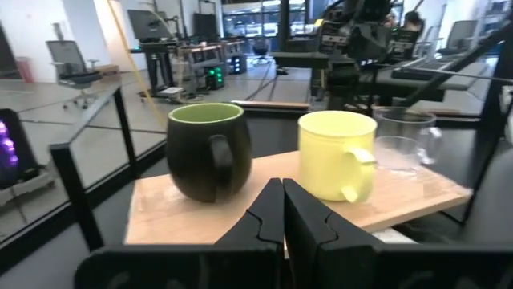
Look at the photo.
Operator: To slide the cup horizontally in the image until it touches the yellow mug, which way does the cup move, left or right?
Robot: right
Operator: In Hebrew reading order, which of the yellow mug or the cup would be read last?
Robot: the cup
